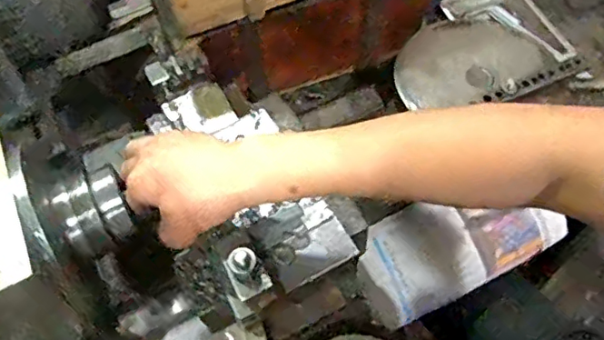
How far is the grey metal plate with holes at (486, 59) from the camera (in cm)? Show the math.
Endpoints: (394, 77), (579, 59)
Physical size ~ 21.6 cm
Apparent size = sqrt((579 - 394)**2 + (77 - 59)**2) = 186 px
Focal length ~ 550 px
Distance from the camera = focal length * physical size / apparent size = 550 * 21.6 / 186 = 63.9 cm
